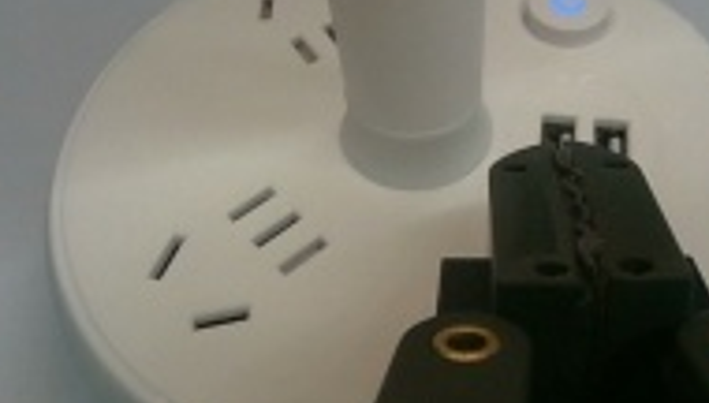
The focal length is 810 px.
nearer the camera, the spot at x=360, y=166 or the spot at x=188, y=50 - the spot at x=360, y=166
the spot at x=625, y=330 distance from viewpoint - 7.5 centimetres
the spot at x=113, y=162 depth value - 13.6 centimetres
the spot at x=490, y=393 z distance from camera - 6.6 centimetres
line length the spot at x=110, y=121 to the spot at x=438, y=110 - 5.9 centimetres
camera-to-spot at x=438, y=110 distance - 11.5 centimetres
measured distance the spot at x=625, y=330 to the spot at x=360, y=166 - 6.0 centimetres
the spot at x=110, y=121 depth value - 14.2 centimetres
